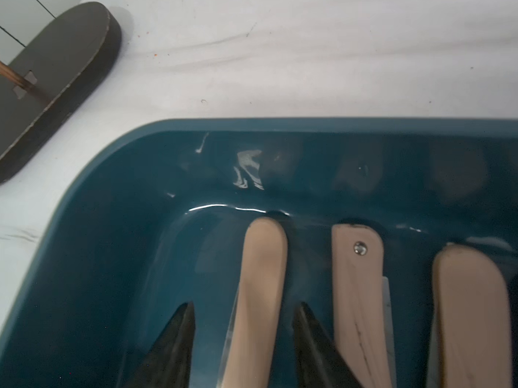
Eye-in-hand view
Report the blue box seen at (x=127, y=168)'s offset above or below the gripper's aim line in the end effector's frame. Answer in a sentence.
Shift 4 cm up to line up.
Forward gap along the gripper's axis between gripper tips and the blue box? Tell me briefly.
Estimated 4 cm.
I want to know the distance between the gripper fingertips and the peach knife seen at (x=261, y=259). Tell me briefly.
3 cm.
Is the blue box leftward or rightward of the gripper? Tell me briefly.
Left, judging by the image.
